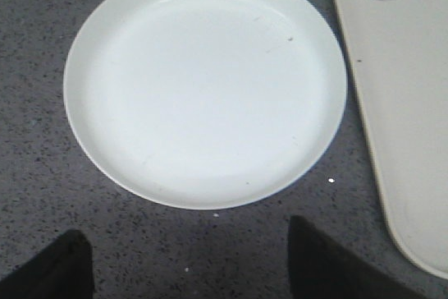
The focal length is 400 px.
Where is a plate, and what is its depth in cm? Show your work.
Pixel: (205, 89)
Edge pixels: (64, 96), (345, 96)
Apparent size = 345 − 64 = 281 px
True size ≈ 18.1 cm
Distance from the camera = focal length × true size ÷ apparent size = 400 × 18.1 ÷ 281 = 25.8 cm
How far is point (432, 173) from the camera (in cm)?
24.9
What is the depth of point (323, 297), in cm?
9.7
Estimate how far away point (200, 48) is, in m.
0.29
